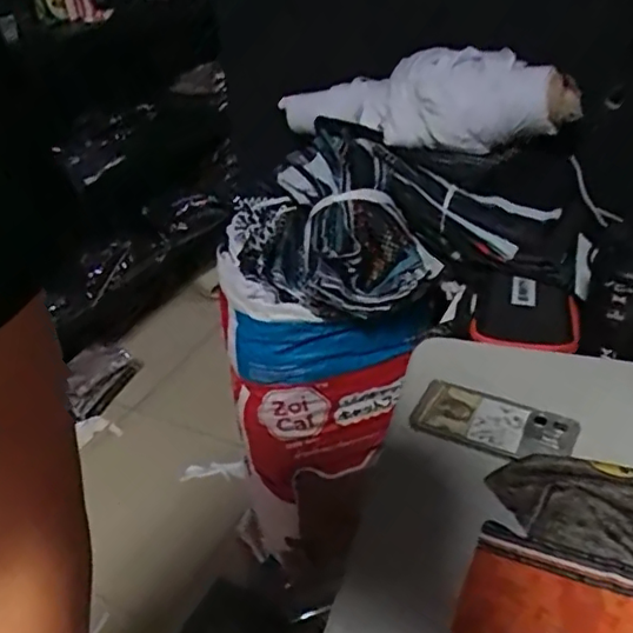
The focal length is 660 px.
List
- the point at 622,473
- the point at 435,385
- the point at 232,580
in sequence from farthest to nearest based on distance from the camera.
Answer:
the point at 232,580, the point at 435,385, the point at 622,473

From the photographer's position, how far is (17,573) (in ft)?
1.037

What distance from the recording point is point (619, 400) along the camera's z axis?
82.1cm

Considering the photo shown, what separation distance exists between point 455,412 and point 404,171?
1.392 feet

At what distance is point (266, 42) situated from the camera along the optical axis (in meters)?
1.222

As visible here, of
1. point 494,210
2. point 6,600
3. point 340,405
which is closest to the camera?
point 6,600

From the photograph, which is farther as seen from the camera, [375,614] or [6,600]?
[375,614]

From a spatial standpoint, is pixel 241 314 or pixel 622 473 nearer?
pixel 622 473

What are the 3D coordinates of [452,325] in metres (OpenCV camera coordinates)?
(0.209, 0.014, 1.015)

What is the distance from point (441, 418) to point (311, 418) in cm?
47.3

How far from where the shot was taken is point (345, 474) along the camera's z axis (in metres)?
1.250

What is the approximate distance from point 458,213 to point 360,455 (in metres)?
0.492

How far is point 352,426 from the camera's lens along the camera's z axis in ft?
4.000

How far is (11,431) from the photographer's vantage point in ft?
0.982

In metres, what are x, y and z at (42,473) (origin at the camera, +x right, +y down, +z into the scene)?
(-0.132, 0.076, 0.317)

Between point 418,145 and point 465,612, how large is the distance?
2.232ft

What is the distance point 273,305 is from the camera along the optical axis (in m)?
1.023

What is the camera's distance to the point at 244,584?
1454 millimetres

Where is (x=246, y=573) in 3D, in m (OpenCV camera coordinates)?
(-0.156, 0.571, 1.464)

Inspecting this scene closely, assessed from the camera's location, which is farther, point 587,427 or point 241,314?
point 241,314

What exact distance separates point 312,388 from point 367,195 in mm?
351

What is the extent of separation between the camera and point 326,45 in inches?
44.95

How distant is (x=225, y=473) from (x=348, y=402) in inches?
26.41
